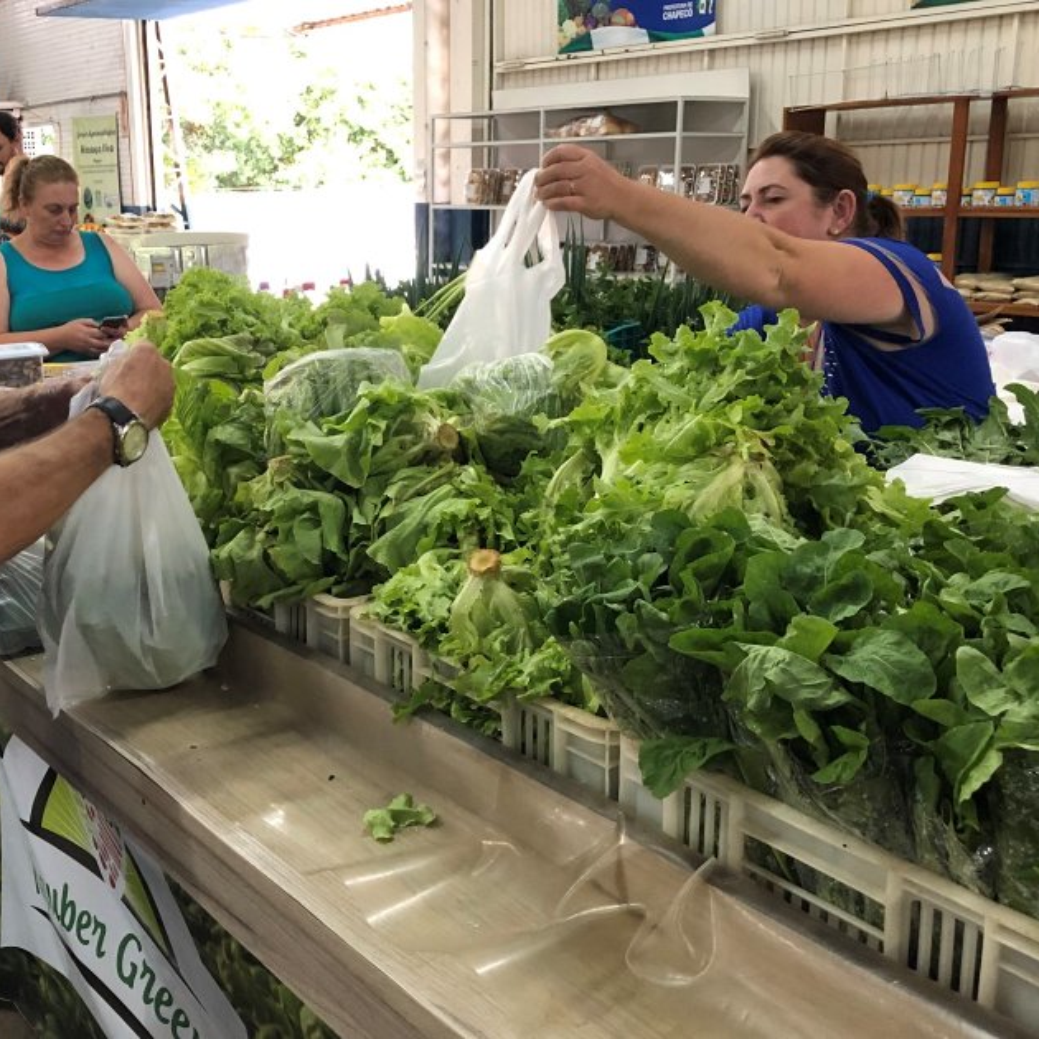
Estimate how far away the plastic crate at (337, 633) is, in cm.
195.2
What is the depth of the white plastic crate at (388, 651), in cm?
181.2
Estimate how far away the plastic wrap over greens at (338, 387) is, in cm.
220.1
